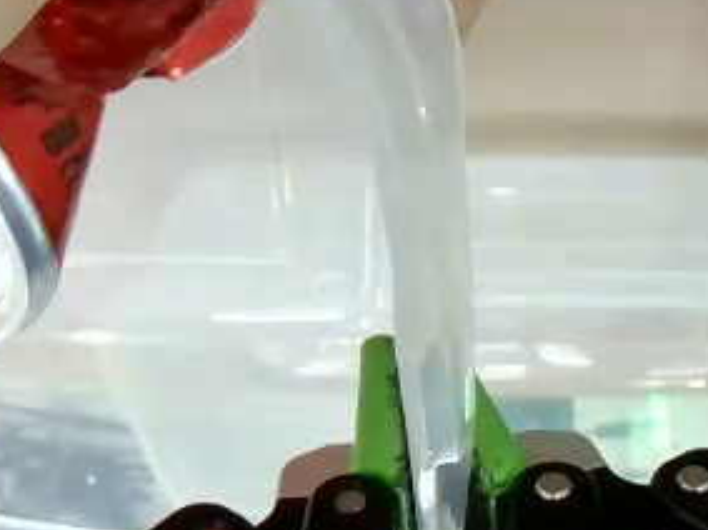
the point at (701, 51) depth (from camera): 13.4 inches
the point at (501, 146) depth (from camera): 15.3 inches
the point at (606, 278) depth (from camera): 12.8 inches
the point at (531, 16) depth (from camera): 13.4 inches
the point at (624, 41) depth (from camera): 13.5 inches
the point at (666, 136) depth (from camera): 14.8 inches
